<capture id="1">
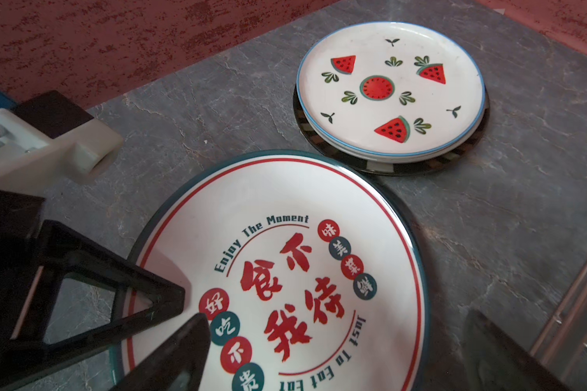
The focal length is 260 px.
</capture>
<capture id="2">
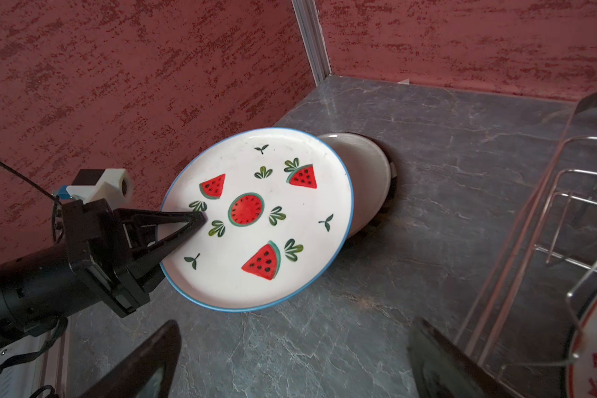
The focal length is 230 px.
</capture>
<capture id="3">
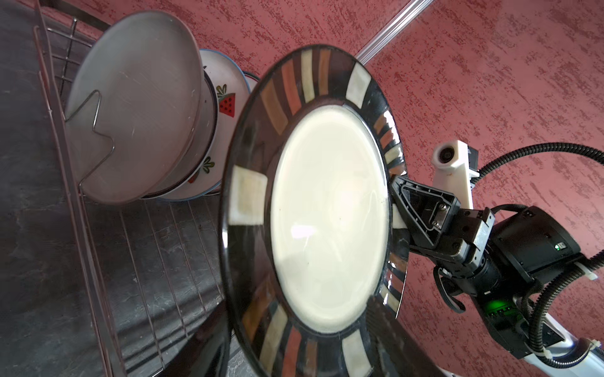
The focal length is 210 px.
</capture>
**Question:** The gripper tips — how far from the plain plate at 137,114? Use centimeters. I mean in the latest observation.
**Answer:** Distance is 26.2 centimetres.

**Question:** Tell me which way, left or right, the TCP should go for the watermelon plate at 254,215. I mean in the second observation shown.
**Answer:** Going by the photo, left.

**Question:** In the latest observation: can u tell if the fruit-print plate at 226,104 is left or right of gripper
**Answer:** left

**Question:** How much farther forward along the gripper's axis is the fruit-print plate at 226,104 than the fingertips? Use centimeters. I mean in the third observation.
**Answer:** 24.9 centimetres.

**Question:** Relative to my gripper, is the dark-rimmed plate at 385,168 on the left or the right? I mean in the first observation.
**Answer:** Looks like right.

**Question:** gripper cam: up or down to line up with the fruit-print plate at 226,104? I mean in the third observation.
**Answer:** That's a move up.

